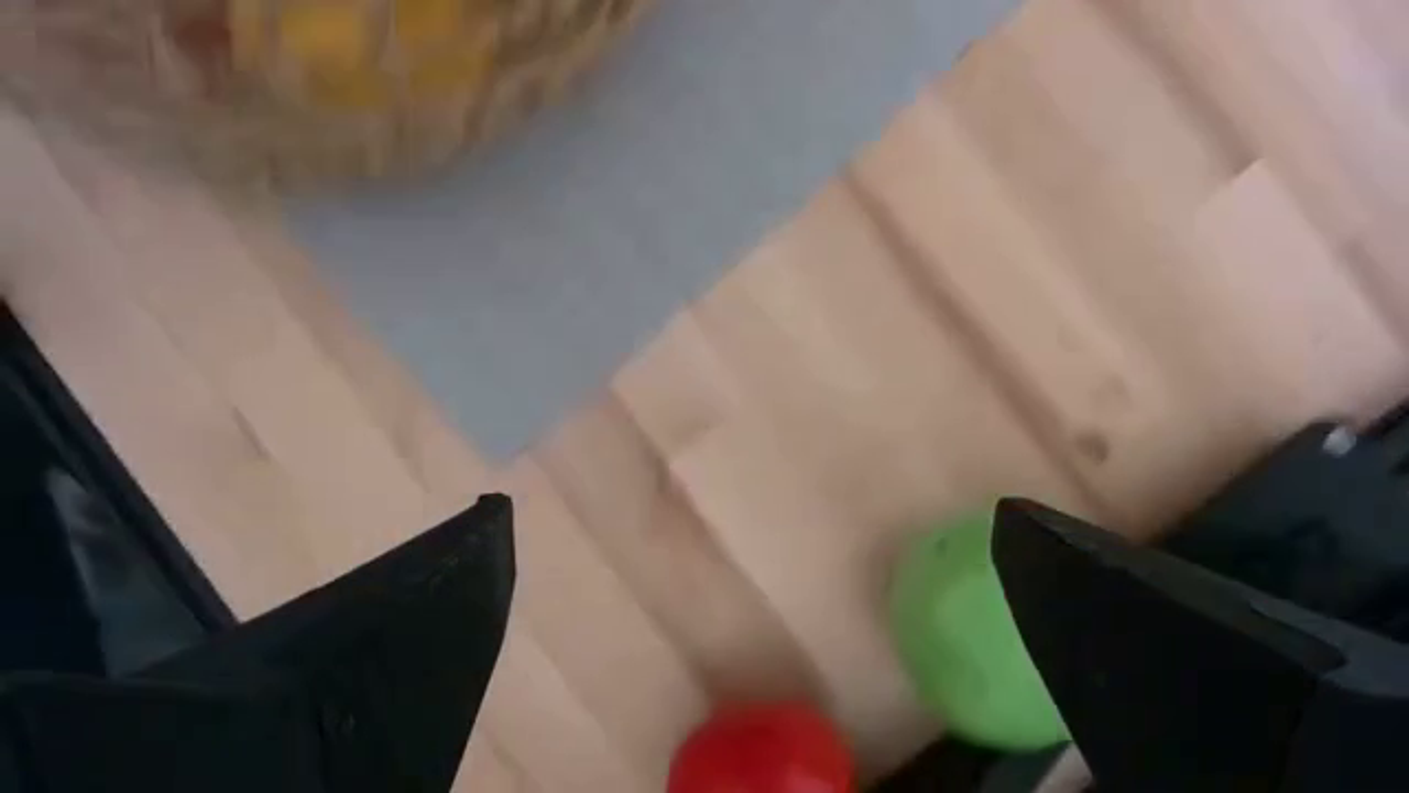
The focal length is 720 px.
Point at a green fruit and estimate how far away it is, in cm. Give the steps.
Position in the image: (967, 628)
Edge pixels: (933, 533), (1002, 749)
Apparent size = √((1002 - 933)² + (749 - 533)²) = 227 px
Actual size ≈ 7.4 cm
Depth = focal length × actual size / apparent size = 720 × 7.4 / 227 = 23.5 cm
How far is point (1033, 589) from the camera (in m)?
0.096
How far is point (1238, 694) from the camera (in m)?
0.065
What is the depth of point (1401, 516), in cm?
27.1
